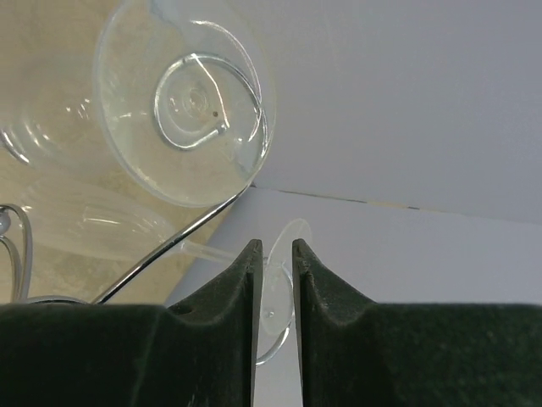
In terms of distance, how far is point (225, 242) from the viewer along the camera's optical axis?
646mm

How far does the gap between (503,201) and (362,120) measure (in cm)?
23.0

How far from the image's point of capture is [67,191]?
396 mm

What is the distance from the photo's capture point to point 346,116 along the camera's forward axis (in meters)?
0.475

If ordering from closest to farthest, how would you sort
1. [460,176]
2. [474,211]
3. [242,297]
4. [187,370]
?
[187,370]
[242,297]
[460,176]
[474,211]

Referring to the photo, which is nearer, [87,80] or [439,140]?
[87,80]

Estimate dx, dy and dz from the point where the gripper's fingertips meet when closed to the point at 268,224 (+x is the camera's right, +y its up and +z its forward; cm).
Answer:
(-1.4, -1.6, 49.5)

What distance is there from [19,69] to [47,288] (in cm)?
24.5

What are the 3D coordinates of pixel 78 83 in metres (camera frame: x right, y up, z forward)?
(-0.235, 0.147, 0.389)

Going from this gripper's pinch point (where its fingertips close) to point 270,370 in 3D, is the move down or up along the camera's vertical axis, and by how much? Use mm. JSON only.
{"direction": "down", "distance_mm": 209}

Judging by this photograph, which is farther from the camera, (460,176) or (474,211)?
(474,211)

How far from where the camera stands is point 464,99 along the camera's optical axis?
38.3cm

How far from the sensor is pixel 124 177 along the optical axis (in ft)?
1.498

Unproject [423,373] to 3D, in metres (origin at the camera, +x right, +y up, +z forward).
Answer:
(0.014, -0.015, 0.030)

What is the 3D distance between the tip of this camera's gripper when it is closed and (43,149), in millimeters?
349

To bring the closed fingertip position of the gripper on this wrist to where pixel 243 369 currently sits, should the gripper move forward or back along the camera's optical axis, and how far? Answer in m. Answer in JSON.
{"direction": "back", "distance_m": 0.062}

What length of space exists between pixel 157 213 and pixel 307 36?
328 millimetres

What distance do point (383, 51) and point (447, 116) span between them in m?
0.115

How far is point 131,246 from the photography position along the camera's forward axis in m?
0.480

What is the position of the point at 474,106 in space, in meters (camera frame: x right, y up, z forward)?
(0.232, 0.119, 0.384)

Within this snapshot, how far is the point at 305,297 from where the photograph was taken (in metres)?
0.093

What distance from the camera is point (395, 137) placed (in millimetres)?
467

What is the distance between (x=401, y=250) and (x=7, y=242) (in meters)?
0.511

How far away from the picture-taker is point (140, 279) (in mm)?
500

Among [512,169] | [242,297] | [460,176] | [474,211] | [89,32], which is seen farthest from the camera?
[474,211]

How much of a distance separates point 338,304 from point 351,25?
38.2cm
